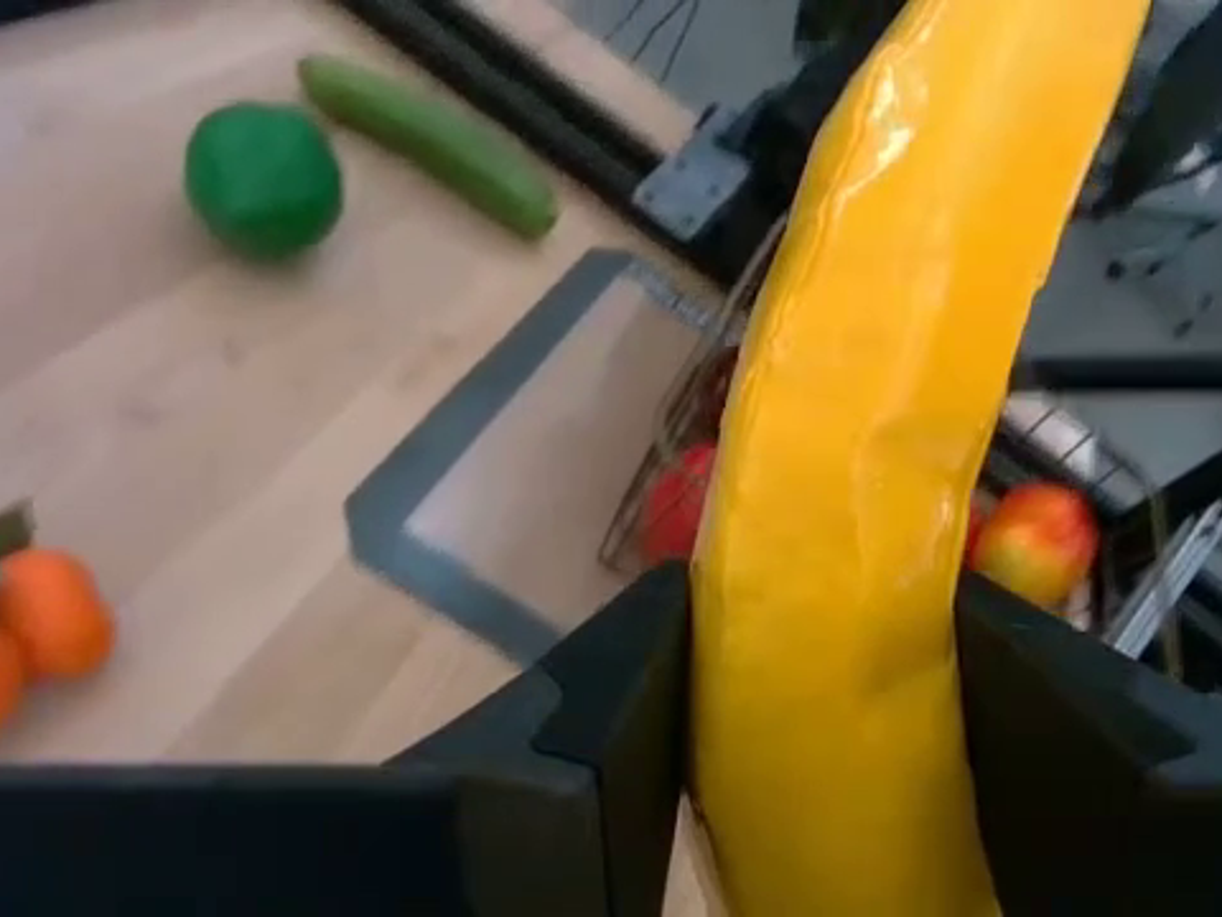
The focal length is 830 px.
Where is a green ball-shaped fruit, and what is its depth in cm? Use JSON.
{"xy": [263, 169], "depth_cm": 37.2}
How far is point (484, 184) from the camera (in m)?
0.49
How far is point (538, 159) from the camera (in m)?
0.56
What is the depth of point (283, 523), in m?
0.35
